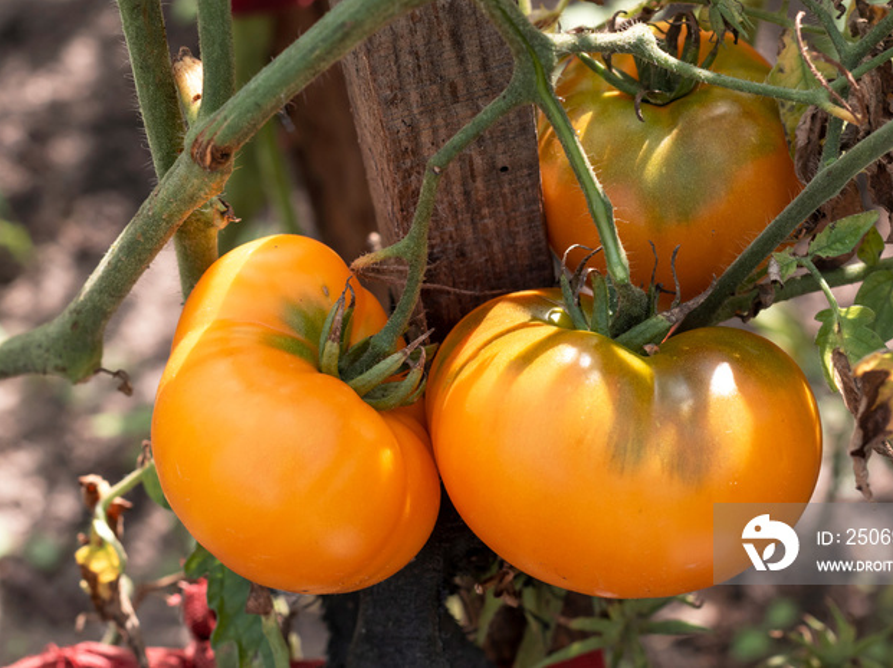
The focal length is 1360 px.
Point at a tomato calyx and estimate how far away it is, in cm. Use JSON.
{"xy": [620, 308], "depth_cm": 37.9}
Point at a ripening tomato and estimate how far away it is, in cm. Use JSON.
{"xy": [613, 443], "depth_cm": 35.6}
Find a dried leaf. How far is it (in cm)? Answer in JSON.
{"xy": [885, 408], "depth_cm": 34.6}
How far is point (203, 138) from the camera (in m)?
0.357
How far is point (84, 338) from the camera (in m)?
0.389
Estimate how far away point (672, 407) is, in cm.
36.3
